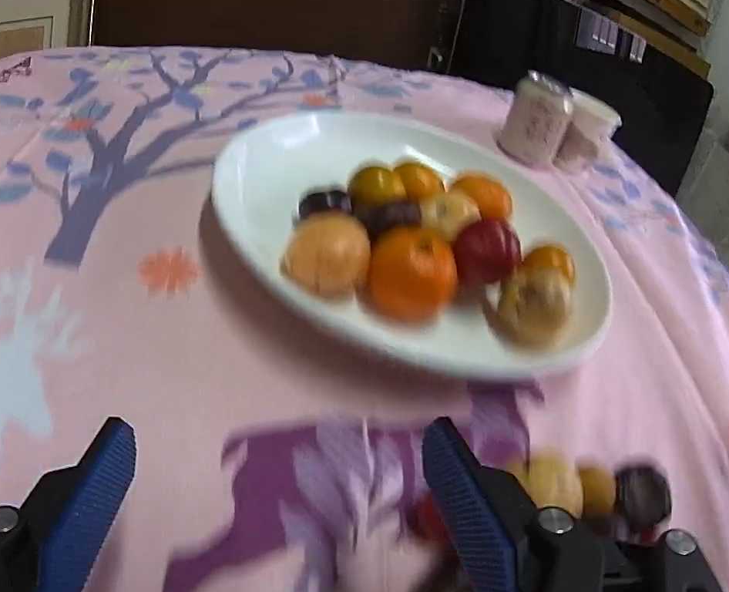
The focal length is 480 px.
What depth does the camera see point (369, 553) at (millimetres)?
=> ~161 millimetres.
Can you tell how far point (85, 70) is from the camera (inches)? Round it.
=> ~16 inches.
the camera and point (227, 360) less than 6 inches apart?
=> Nope.
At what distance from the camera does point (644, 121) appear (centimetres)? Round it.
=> ~124 centimetres.
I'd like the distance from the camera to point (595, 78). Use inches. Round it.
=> ~44 inches.
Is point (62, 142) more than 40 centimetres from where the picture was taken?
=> Nope.
